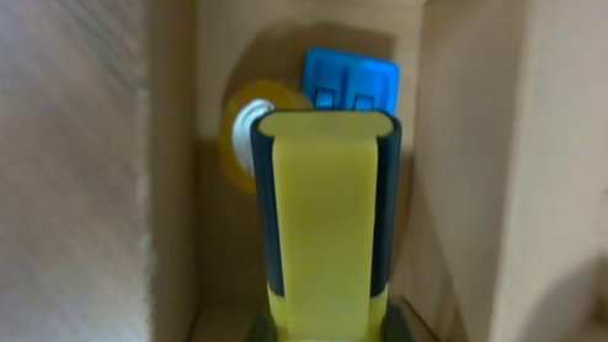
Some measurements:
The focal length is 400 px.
- Which of the two, the spot at pixel column 538, row 286 or the spot at pixel column 78, row 183, is further from the camera?
- The spot at pixel column 78, row 183.
- From the camera, how far is the spot at pixel column 64, row 305? No need to be exact.
- ~24 cm.
- Guess how far the spot at pixel column 74, row 290 is from the lens. No need to be exact.
- ~24 cm.
- Depth estimate for the spot at pixel column 414, row 94, please. No need to be exact.
- ~24 cm.
- Depth reading at the spot at pixel column 1, row 190? No need to be exact.
- ~23 cm.
